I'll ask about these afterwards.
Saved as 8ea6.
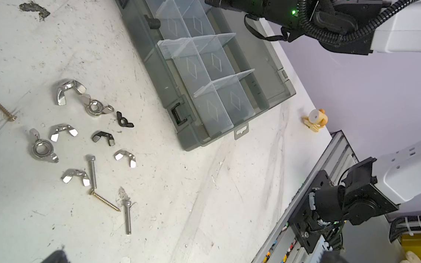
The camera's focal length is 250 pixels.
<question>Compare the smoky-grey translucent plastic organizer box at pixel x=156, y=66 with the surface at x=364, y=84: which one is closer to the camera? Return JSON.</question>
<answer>{"estimate": "smoky-grey translucent plastic organizer box at pixel x=156, y=66"}</answer>
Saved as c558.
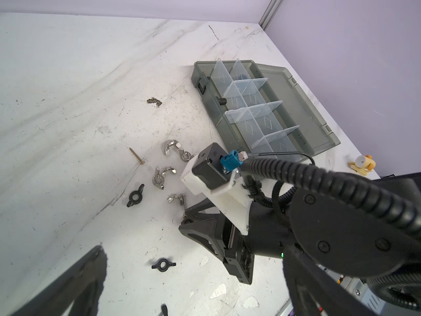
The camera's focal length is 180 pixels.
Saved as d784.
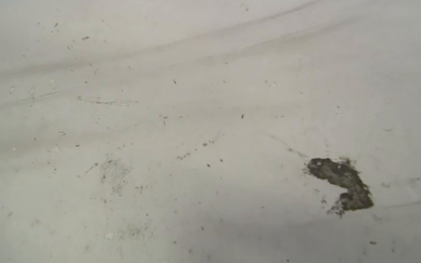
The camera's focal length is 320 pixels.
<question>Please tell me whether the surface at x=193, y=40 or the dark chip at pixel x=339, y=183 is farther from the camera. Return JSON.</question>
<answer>{"estimate": "surface at x=193, y=40"}</answer>
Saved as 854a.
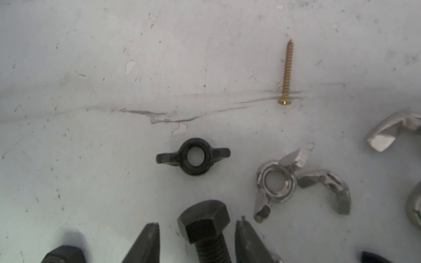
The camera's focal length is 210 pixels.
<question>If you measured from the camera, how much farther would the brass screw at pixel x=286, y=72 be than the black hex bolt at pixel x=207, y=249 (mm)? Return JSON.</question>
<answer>{"estimate_mm": 22}</answer>
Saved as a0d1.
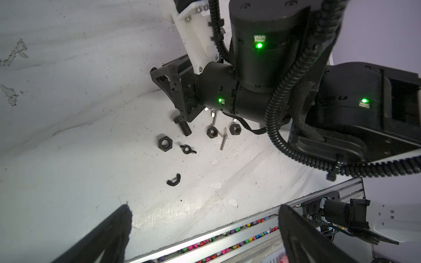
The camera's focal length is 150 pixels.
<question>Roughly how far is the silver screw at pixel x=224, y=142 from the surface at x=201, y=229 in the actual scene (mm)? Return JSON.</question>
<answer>{"estimate_mm": 168}</answer>
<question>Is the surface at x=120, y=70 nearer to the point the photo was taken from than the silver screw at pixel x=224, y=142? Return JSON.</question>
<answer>{"estimate": true}</answer>
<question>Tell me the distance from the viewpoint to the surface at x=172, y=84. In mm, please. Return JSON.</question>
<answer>{"estimate_mm": 177}</answer>
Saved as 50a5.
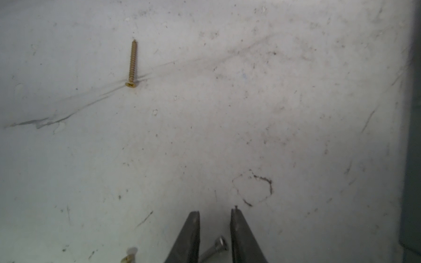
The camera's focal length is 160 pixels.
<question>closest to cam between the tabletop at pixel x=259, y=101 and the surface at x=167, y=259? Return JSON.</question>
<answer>{"estimate": "surface at x=167, y=259"}</answer>
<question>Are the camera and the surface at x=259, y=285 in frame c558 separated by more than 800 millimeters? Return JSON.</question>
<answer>{"estimate": false}</answer>
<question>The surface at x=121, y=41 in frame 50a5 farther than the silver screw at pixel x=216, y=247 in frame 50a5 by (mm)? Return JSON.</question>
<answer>{"estimate_mm": 34}</answer>
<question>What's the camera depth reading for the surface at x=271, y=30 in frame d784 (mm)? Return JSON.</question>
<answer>{"estimate_mm": 217}</answer>
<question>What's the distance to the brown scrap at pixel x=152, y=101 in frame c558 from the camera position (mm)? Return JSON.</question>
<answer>{"estimate_mm": 382}</answer>
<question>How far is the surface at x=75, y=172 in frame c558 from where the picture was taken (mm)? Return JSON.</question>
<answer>{"estimate_mm": 268}</answer>
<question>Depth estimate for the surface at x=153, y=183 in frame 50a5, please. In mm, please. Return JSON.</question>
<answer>{"estimate_mm": 109}</answer>
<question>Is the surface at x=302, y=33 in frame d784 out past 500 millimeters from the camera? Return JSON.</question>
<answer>{"estimate": false}</answer>
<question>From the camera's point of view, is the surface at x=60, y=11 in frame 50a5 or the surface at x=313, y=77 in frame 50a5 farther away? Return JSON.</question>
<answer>{"estimate": "surface at x=60, y=11 in frame 50a5"}</answer>
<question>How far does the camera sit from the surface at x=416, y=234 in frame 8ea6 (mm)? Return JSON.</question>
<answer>{"estimate_mm": 734}</answer>
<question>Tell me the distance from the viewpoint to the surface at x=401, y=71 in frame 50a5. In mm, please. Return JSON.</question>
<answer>{"estimate_mm": 101}</answer>
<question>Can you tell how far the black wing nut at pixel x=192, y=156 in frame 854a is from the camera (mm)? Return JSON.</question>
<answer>{"estimate_mm": 132}</answer>
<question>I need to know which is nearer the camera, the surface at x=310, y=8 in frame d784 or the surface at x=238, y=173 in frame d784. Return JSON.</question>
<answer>{"estimate": "surface at x=238, y=173 in frame d784"}</answer>
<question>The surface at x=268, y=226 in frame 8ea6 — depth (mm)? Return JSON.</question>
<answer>{"estimate_mm": 442}</answer>
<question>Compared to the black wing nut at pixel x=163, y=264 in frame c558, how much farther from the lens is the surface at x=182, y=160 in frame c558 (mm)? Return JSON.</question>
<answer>{"estimate_mm": 85}</answer>
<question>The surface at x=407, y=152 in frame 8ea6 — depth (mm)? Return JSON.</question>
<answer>{"estimate_mm": 404}</answer>
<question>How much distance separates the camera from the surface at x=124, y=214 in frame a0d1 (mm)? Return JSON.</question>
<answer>{"estimate_mm": 86}</answer>
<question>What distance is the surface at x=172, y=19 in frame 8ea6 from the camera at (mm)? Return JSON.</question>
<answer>{"estimate_mm": 394}</answer>
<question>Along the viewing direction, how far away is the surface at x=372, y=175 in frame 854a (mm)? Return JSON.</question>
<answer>{"estimate_mm": 122}</answer>
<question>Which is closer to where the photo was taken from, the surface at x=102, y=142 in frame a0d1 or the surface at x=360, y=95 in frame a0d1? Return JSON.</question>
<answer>{"estimate": "surface at x=360, y=95 in frame a0d1"}</answer>
